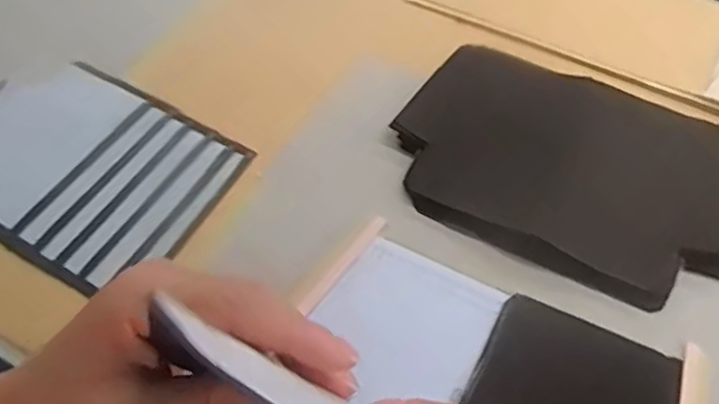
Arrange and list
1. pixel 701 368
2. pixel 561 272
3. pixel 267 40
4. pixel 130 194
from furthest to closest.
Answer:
pixel 267 40
pixel 130 194
pixel 561 272
pixel 701 368

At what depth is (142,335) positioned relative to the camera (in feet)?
0.863

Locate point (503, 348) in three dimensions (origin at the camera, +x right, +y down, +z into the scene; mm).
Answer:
(107, 108, 499)

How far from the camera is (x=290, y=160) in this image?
0.593 m

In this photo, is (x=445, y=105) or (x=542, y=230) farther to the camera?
(x=445, y=105)

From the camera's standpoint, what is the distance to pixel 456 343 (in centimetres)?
50.3

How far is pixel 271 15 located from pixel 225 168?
15.6 cm

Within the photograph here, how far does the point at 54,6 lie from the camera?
1016mm

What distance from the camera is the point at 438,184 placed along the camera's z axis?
0.572m

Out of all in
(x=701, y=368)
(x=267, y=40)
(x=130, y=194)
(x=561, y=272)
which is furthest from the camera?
(x=267, y=40)

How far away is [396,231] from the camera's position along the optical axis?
553 mm

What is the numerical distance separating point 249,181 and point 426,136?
0.156 m

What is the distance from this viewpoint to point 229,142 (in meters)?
0.612

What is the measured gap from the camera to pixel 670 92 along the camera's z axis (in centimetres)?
60.6

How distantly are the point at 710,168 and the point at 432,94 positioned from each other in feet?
0.815

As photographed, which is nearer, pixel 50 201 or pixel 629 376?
pixel 629 376

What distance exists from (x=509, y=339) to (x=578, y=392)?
6.1 centimetres

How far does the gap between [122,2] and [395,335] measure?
2.414 feet

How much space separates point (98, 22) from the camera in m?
1.044

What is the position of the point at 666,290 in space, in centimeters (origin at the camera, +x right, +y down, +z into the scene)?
(23.6, 6.8, 50.9)

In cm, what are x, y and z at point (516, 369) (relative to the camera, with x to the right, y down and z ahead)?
(11.5, 12.2, 49.1)

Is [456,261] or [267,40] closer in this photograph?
[456,261]
